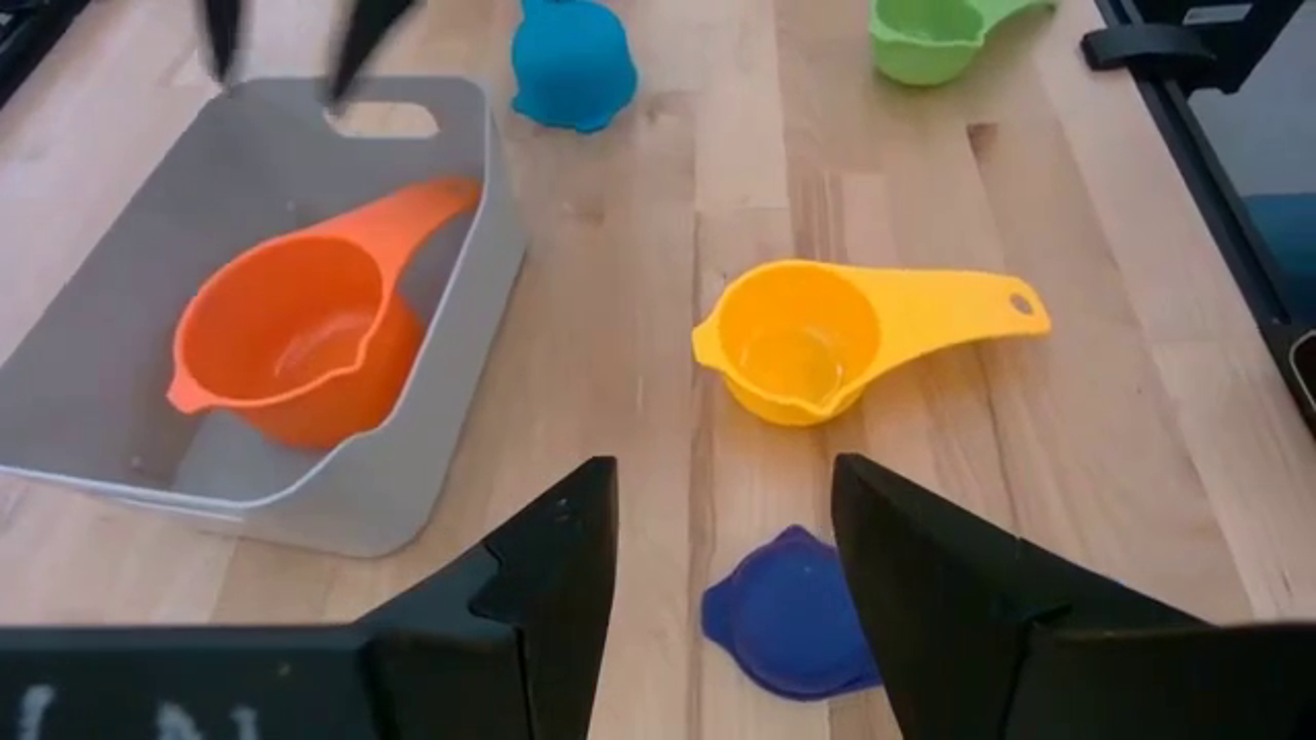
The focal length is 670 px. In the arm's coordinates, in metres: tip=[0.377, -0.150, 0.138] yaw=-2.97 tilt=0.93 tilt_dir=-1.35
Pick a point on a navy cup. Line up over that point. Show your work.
Navy cup: pixel (792, 615)
Where the gripper would land: (723, 658)
Error right in the picture: about 0.022 m
Error up in the picture: about 0.008 m
Picture right, in the arm's axes = (cos(yaw), sin(yaw)) = (cos(-2.97), sin(-2.97)) = (-0.985, -0.171)
Picture up, in the arm's axes = (-sin(yaw), cos(yaw)) = (0.171, -0.985)
Move = error right * picture right + error up * picture up = 0.022 * (-0.985, -0.171) + 0.008 * (0.171, -0.985) = (-0.020, -0.012) m
Target = tip + move = (0.377, -0.150) + (-0.020, -0.012) = (0.357, -0.162) m
Length of the move = sqrt((-0.020)^2 + (-0.012)^2) = 0.023 m
Lined up to begin with (within 0.02 m)? 0.023 >= 0.02, so no
